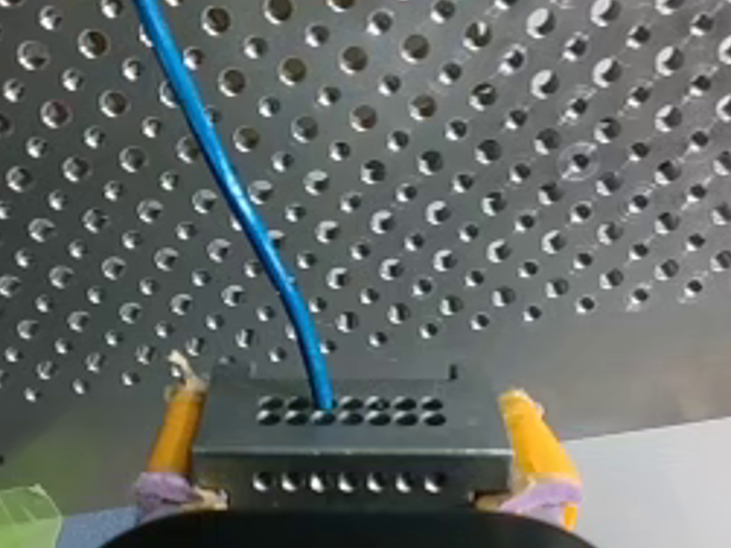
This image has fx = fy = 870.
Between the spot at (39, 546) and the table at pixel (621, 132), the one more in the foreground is the table at pixel (621, 132).
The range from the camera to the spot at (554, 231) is 0.326m.
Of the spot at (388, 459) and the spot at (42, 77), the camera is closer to the spot at (388, 459).
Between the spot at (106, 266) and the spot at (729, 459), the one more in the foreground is the spot at (106, 266).
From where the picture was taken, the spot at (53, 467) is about 0.369m away.
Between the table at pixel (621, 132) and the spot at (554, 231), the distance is 0.044m.
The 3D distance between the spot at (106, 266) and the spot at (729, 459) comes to 0.272m.
